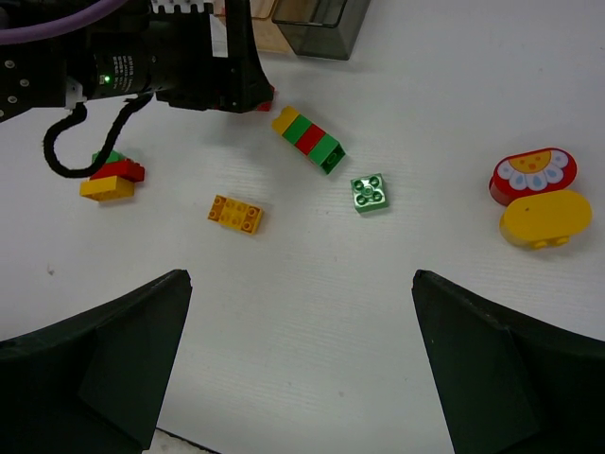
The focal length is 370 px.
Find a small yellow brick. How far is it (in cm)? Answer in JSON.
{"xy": [112, 188], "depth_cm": 47.7}
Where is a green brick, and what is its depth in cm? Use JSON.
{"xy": [369, 188], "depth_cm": 37.3}
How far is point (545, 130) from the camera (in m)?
0.345
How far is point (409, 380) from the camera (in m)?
0.340
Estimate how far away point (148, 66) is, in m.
0.290
